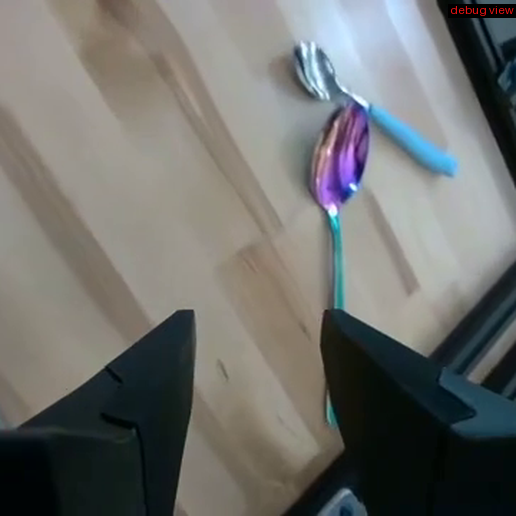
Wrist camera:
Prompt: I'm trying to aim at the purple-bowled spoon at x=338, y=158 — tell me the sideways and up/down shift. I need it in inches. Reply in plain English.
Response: Before approaching the purple-bowled spoon at x=338, y=158, the arm must first move 2.3 inches right and 0.4 inches up.

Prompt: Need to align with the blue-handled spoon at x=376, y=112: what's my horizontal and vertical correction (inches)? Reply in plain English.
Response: Centering the claw on the blue-handled spoon at x=376, y=112 means moving it 3.6 inches right and 1.4 inches up.

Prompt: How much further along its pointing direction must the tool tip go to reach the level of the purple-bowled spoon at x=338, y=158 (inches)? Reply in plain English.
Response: Looking down the gripper's axis, the fingertips are behind the purple-bowled spoon at x=338, y=158 by 7.8 inches.

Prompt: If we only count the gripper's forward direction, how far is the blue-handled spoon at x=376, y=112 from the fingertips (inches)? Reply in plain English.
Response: In the gripper's forward direction, the gap from the tips to the blue-handled spoon at x=376, y=112 measures 9.3 inches.

